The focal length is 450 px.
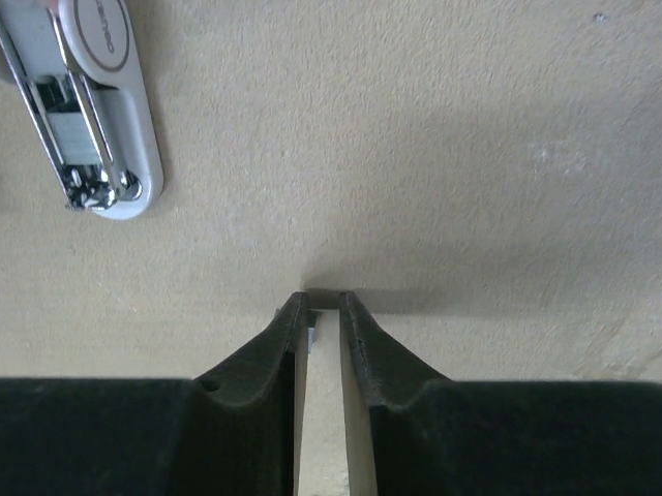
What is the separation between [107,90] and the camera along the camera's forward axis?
4.41 inches

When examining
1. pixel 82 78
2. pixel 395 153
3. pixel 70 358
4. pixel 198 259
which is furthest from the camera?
pixel 70 358

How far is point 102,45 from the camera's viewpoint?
104 mm

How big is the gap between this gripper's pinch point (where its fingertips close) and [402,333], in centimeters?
3.1

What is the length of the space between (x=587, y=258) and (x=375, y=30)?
91 mm

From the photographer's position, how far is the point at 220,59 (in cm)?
11.8

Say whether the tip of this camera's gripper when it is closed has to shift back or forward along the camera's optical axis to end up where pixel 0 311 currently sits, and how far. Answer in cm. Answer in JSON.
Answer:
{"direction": "forward", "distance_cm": 2.2}

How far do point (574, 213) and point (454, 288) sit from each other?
4.1 centimetres

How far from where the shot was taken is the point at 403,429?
0.046 metres

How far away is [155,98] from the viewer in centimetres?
12.5

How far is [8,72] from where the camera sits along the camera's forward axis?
0.346 feet

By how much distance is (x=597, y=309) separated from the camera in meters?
0.143

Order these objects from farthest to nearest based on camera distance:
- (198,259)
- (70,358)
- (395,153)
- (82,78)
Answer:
(70,358), (198,259), (395,153), (82,78)

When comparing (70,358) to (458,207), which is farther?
(70,358)

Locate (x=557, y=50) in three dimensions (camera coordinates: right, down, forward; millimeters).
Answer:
(55, -48, 110)

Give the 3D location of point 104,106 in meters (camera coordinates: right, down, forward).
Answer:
(-0.058, -0.036, 0.114)

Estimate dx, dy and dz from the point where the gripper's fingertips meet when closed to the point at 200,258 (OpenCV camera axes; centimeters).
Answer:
(-4.1, -1.4, 0.0)

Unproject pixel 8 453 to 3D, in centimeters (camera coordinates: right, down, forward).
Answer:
(-2.3, 1.4, 3.1)

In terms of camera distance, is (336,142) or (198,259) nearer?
(336,142)

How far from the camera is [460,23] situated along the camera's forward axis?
10.9 centimetres

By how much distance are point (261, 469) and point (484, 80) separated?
10.3 centimetres

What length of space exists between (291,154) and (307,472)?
0.146 meters

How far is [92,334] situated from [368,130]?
13.1 cm

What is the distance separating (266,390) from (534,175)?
0.096 m

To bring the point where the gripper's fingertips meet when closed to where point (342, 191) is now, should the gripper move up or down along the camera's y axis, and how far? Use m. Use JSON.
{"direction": "up", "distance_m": 0.034}

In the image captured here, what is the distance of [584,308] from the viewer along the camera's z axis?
144 millimetres
